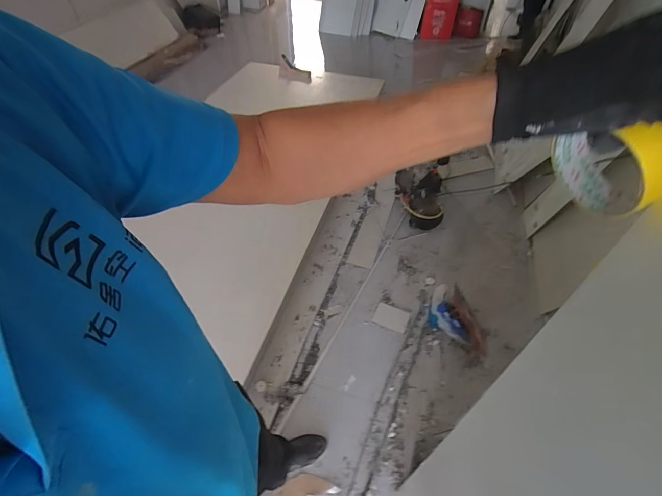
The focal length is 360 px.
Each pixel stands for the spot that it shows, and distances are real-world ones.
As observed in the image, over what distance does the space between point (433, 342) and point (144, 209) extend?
1.465 metres

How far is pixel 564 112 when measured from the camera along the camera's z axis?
0.228 metres

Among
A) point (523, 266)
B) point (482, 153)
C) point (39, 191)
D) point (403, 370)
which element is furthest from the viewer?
point (482, 153)

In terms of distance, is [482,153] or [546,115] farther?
[482,153]

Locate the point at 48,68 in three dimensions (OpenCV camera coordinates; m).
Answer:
(-0.149, -0.095, 0.188)

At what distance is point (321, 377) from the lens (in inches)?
57.11

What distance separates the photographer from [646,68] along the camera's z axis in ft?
0.682

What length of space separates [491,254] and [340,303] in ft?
2.835

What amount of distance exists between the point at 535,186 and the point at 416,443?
146.8 cm

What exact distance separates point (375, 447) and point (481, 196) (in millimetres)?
1527

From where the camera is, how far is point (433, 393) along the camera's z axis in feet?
4.574

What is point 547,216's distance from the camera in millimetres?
1889

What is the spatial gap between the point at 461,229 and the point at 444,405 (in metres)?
1.124

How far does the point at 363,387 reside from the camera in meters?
1.423

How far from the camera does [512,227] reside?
2.048m

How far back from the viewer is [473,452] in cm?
112.4

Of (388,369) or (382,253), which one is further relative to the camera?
(382,253)

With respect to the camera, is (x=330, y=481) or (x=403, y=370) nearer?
(x=330, y=481)

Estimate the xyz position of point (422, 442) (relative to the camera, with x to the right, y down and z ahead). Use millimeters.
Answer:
(327, 695, 1272)

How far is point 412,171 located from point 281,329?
45.02 inches

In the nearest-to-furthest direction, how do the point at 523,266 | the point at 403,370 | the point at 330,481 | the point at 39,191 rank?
the point at 39,191 < the point at 330,481 < the point at 403,370 < the point at 523,266

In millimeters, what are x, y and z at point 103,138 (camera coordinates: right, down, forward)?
(-138, -67, 217)

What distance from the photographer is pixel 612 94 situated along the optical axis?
0.214m
